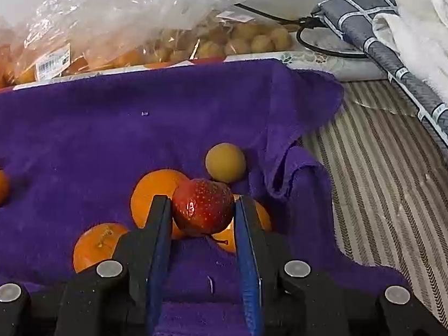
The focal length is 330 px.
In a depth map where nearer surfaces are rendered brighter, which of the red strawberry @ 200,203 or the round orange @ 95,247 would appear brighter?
the red strawberry
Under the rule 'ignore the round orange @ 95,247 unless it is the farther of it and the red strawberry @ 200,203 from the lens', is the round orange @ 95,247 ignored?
no
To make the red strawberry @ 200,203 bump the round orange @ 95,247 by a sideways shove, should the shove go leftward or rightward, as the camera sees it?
leftward
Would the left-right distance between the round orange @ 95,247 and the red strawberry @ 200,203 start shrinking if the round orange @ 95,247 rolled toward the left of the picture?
no
